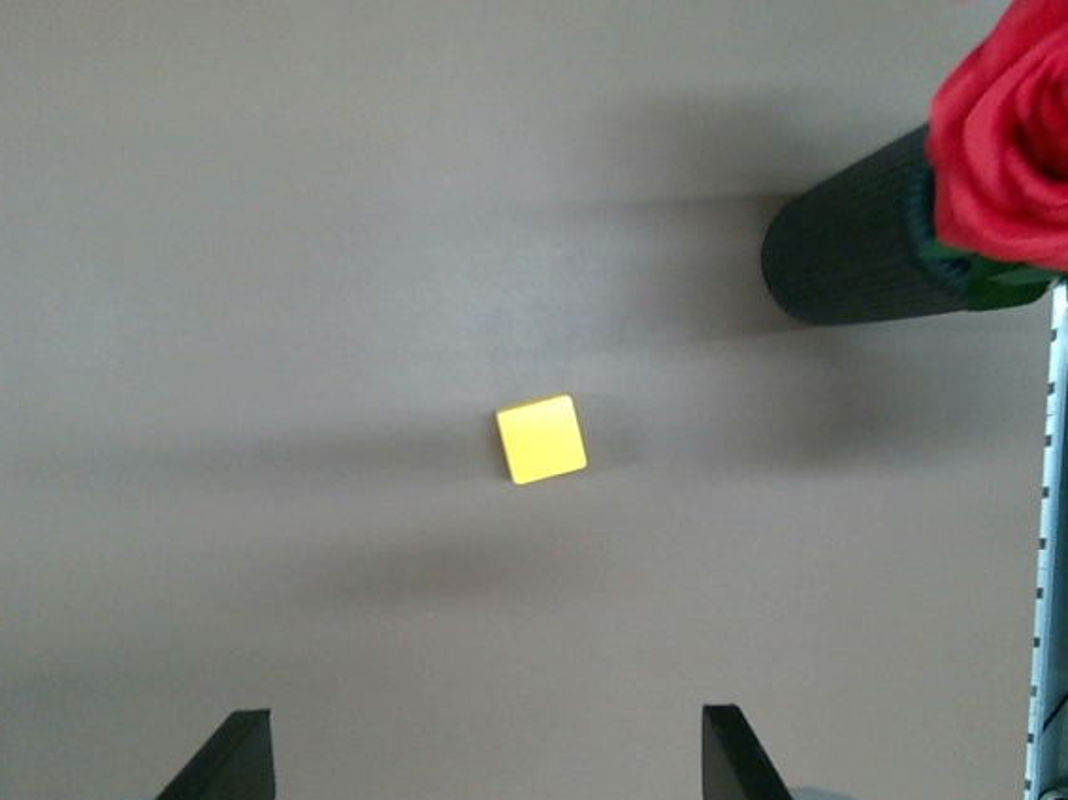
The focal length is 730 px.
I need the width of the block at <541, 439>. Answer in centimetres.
roughly 5.4 cm

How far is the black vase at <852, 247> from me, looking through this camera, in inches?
The camera is 15.4 in from the black vase at <852, 247>.

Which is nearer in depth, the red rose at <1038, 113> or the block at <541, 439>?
The red rose is in front.

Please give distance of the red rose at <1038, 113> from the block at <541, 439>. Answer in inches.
Close to 12.0 in.

